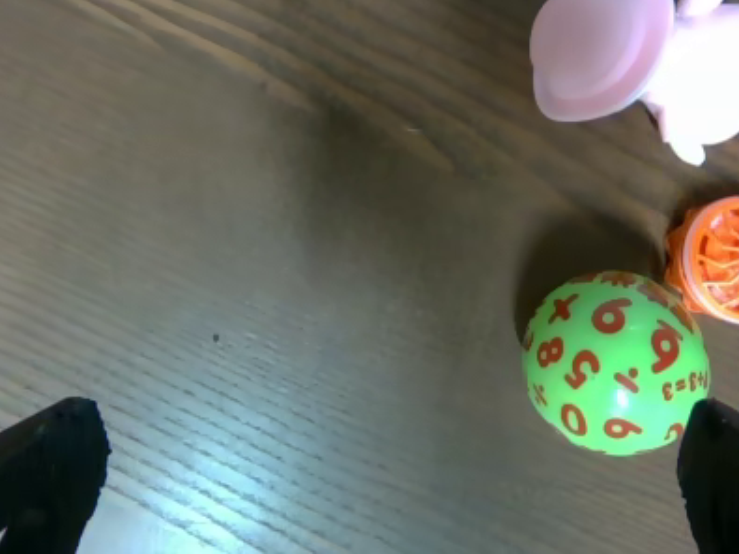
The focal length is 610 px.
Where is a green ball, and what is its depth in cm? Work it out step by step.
Location: (616, 365)
Edge pixels: (593, 276), (637, 452)
Size in pixels = sqrt((637 - 593)**2 + (452 - 276)**2) = 181 px
Physical size ~ 6.1 cm
Depth = focal length * physical size / size in pixels = 610 * 6.1 / 181 = 20.6 cm
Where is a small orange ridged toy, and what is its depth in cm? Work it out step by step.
Location: (738, 246)
Edge pixels: (737, 197), (737, 322)
Size in pixels = 322 - 197 = 125 px
Physical size ~ 5.1 cm
Depth = focal length * physical size / size in pixels = 610 * 5.1 / 125 = 24.9 cm
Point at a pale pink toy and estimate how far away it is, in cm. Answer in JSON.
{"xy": [700, 57], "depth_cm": 23.6}
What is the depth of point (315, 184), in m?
0.259
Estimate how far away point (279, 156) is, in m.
0.259
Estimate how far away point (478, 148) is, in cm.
26.5
